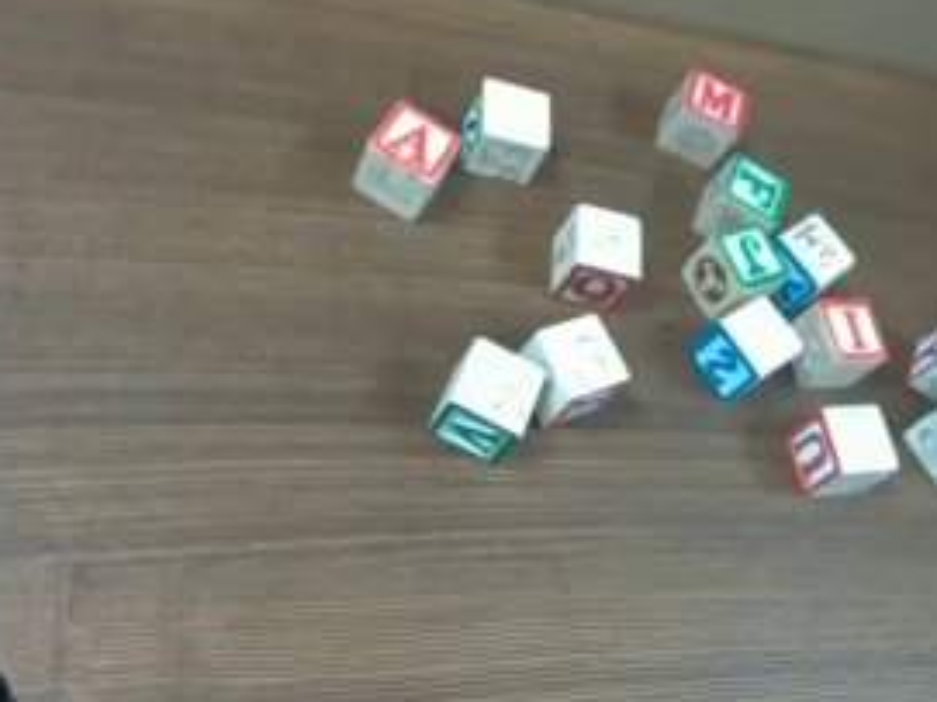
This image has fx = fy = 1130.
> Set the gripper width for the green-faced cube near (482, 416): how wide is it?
3.2cm
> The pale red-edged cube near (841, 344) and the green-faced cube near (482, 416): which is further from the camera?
the pale red-edged cube
